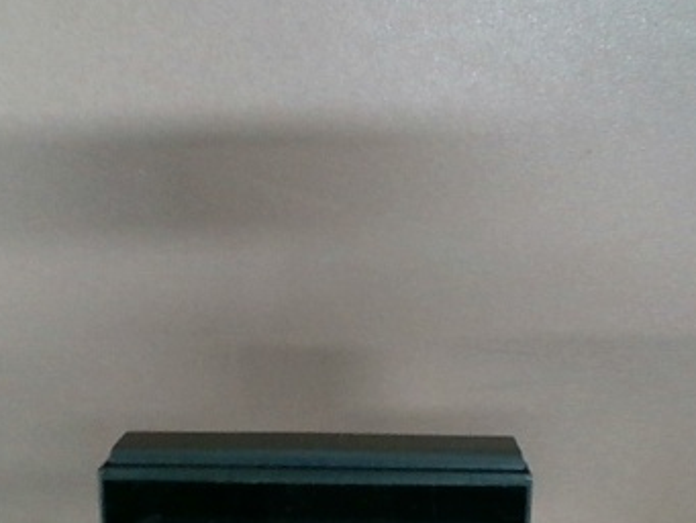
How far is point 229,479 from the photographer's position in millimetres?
131

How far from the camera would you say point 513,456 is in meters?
0.134

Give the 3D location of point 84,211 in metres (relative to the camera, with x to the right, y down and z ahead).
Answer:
(-0.074, -0.014, 0.225)

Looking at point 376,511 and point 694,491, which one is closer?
point 376,511

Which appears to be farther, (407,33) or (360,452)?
(407,33)

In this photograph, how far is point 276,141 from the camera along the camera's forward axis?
21.8 cm

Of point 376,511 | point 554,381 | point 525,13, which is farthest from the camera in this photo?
point 554,381

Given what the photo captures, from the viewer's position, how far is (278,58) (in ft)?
0.699

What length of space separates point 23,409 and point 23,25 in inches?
4.36

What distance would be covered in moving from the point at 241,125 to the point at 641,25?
0.359ft

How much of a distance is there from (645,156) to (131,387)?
161 millimetres

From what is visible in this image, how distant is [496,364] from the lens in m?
0.227

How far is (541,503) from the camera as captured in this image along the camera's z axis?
0.235 m

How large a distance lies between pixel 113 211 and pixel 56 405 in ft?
0.205

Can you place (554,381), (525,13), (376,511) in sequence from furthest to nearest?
(554,381), (525,13), (376,511)

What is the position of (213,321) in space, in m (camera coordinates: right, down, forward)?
(-0.039, 0.017, 0.229)

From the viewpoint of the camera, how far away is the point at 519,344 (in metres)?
0.225

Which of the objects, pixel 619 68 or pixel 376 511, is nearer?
pixel 376 511

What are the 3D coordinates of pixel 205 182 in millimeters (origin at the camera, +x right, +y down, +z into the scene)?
(-39, -22, 221)

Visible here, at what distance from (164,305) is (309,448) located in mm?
106

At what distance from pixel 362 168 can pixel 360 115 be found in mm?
14

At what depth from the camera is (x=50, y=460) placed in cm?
24.1

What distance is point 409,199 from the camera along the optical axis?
219 millimetres
